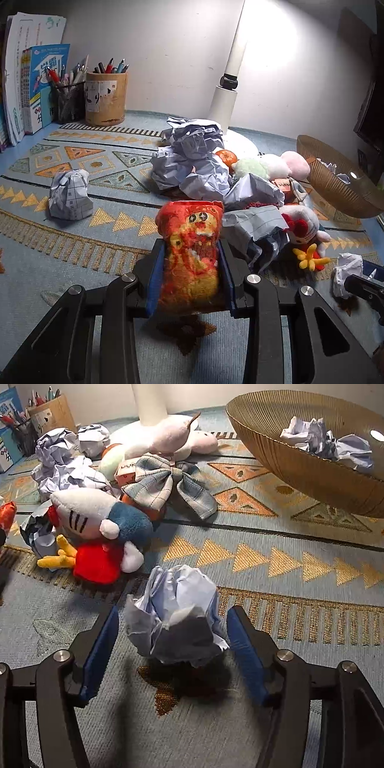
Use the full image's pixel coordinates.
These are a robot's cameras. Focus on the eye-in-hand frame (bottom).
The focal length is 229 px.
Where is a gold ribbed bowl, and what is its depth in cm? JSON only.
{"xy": [317, 474], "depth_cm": 12.6}
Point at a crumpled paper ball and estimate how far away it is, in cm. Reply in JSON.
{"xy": [176, 615], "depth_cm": 9.7}
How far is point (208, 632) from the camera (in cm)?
9.8
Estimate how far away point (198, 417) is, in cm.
37.3
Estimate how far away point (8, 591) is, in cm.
18.7
